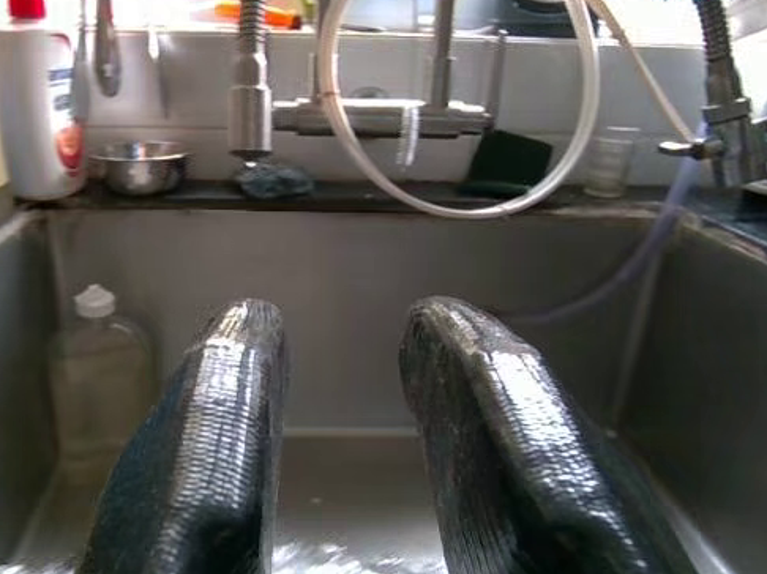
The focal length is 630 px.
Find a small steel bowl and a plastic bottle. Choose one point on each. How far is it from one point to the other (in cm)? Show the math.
Small steel bowl: at (136, 167), depth ≈ 51.2 cm
Plastic bottle: at (32, 54), depth ≈ 46.8 cm
Offset across the image ≈ 10.3 cm
Depth offset = 51.2 − 46.8 = 4.4 cm
Distance = √(offset across the image² + depth offset²) = √(10.3² + 4.4²) = 11.2 cm
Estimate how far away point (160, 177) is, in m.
0.517
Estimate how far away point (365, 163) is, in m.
0.493
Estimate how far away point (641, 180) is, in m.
0.573
